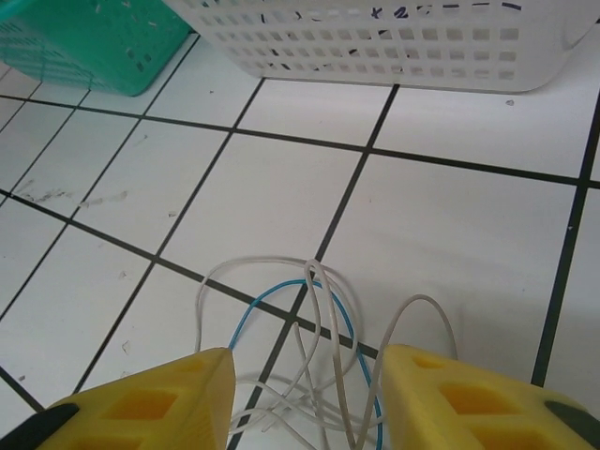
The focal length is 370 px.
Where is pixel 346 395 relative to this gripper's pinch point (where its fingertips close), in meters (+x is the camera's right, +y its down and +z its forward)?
(0.017, 0.034, 0.059)

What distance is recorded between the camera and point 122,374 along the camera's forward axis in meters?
0.195

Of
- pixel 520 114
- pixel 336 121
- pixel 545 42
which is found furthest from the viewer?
pixel 336 121

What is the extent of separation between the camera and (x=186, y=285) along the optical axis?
0.207m

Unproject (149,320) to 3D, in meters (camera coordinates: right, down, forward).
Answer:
(-0.084, 0.051, 0.205)

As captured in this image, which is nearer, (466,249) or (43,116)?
(466,249)

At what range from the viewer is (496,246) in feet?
0.519

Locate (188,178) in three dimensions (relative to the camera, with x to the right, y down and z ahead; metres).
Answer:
(-0.074, -0.034, 0.247)

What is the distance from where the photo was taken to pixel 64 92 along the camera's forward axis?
0.375m

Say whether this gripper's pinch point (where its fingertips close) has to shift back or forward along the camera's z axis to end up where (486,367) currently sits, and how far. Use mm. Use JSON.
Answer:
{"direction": "forward", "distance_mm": 46}

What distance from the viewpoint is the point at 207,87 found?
28.8cm

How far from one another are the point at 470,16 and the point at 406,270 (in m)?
0.106

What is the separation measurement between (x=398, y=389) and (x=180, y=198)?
0.199 m

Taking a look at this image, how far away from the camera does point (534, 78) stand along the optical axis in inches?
6.65

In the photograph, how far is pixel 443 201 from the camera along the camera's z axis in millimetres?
176

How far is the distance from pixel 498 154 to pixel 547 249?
0.171 ft

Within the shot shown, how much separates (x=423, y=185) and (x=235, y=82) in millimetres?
169

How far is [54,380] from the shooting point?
8.25 inches

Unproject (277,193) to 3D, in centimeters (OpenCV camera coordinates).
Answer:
(-1.3, -2.0, 21.4)

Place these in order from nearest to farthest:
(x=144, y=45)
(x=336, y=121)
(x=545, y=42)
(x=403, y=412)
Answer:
1. (x=403, y=412)
2. (x=545, y=42)
3. (x=336, y=121)
4. (x=144, y=45)

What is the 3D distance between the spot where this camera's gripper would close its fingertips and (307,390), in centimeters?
7.4

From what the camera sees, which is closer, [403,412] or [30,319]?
[403,412]

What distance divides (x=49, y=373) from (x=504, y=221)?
25.7 centimetres

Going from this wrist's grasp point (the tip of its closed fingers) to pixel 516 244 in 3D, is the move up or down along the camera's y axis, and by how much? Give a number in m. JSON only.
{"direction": "up", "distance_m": 0.028}

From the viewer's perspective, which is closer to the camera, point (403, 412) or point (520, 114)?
point (403, 412)

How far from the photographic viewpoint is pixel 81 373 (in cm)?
20.5
